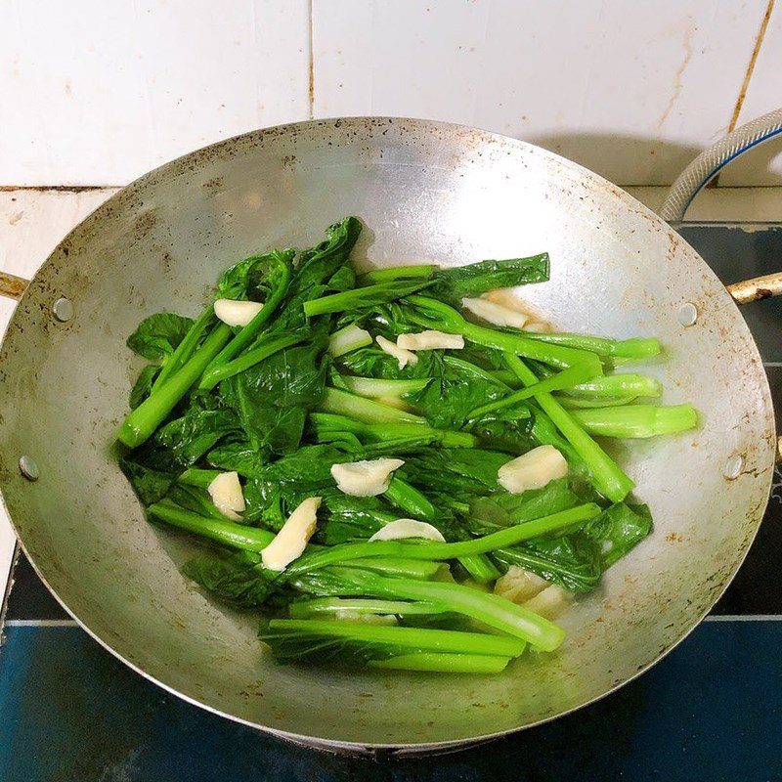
Question: To pick up the stir-fried greens, how wide is it across?
Options: 251mm | 150mm
Answer: 251mm

Question: How long is the green stalk near 448,549?
Options: 140mm | 52mm | 85mm
Answer: 140mm

Question: how long the vegetable stem near 578,438 is?
Options: 53mm | 32mm | 88mm
Answer: 88mm

Question: How long does the sliced garlic clove near 408,531 measure from end to end?
Options: 31mm | 62mm
Answer: 31mm

Question: Is the green leaf near 489,277 or the sliced garlic clove near 408,531 the nearer one?
Options: the sliced garlic clove | the green leaf
Answer: the sliced garlic clove

